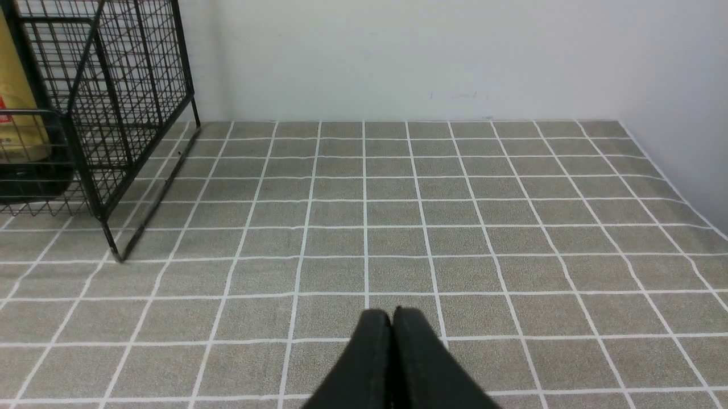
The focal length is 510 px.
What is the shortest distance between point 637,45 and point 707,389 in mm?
375

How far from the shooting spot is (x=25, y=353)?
12.73 inches

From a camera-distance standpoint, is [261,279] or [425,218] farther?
[425,218]

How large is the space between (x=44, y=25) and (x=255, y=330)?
1.354ft

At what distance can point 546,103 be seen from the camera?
22.75 inches

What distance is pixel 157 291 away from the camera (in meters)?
0.366

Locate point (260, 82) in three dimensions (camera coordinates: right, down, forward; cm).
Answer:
(-12.6, -14.5, 56.9)

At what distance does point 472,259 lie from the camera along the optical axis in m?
0.392

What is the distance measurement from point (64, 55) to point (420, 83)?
374 millimetres

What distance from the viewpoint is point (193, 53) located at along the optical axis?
54.8 cm

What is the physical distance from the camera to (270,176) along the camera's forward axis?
0.492 meters

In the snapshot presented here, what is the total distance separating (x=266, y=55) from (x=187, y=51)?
8.2 centimetres

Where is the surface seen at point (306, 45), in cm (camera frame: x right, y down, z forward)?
(-7.2, -17.8, 54.5)

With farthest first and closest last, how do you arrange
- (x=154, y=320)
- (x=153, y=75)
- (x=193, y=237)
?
1. (x=153, y=75)
2. (x=193, y=237)
3. (x=154, y=320)

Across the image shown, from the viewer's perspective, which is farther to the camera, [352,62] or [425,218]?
[352,62]

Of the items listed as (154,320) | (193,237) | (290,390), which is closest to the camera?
(290,390)

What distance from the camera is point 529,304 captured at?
353 mm

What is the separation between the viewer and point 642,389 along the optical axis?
0.981 ft

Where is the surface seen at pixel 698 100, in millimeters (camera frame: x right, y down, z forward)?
(356, -125, 570)

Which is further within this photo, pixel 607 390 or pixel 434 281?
pixel 434 281

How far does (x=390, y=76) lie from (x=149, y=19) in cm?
24.6

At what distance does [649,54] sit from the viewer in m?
0.544

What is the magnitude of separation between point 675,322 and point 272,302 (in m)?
0.269
